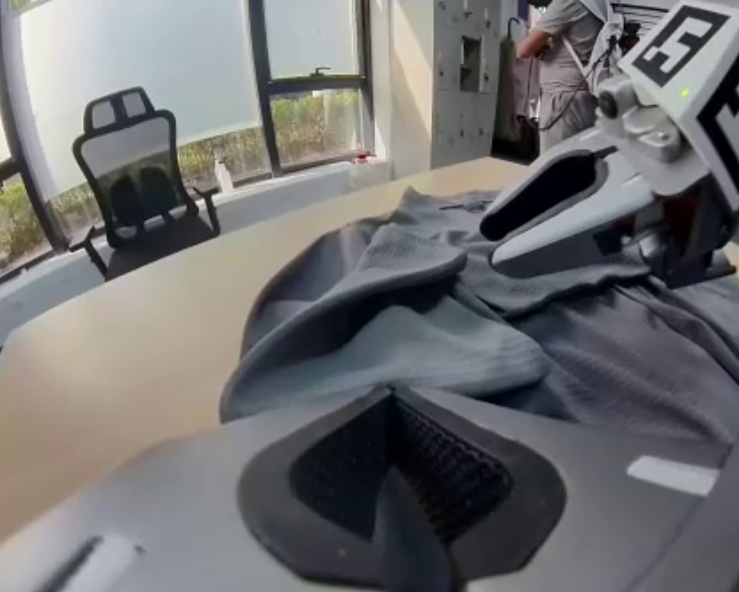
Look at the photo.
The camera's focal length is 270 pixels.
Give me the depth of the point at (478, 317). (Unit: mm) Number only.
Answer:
176
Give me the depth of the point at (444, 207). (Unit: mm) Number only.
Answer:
357
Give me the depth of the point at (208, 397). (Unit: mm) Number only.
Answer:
162
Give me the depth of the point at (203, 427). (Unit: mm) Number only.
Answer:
148
